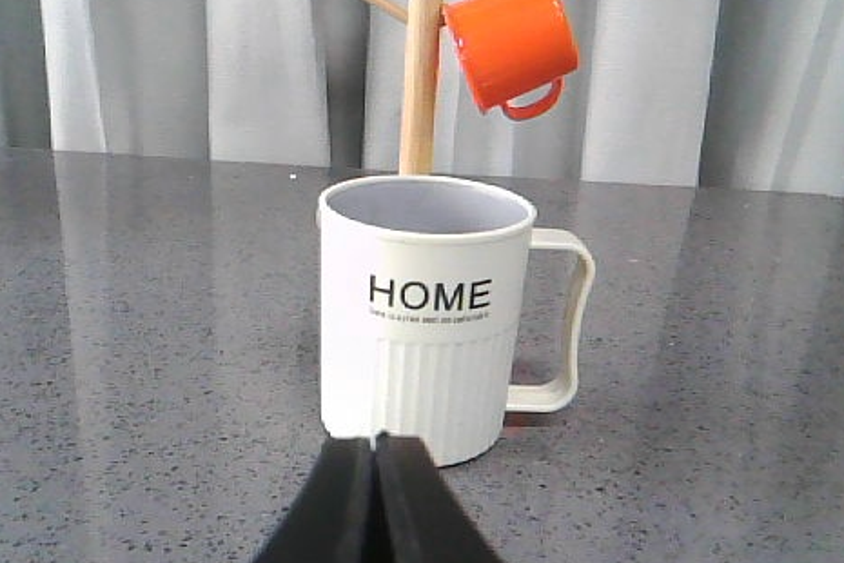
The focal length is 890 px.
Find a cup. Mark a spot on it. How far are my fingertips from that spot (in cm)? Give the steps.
Where the fingertips would meet: at (392, 531), depth ≈ 11.7 cm
Cup: at (422, 253), depth ≈ 30.6 cm
Ahead = object depth - fingertip depth = 30.6 - 11.7 = 18.9 cm
Right of the fingertips ≈ 1.5 cm
Down from the fingertips ≈ -4.3 cm
Distance = √(ahead² + right² + down²) = √(18.9² + 1.5² + (-4.3)²) = 19.4 cm
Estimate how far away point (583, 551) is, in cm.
30.4
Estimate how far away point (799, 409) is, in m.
0.402
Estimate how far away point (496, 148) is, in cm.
74.6
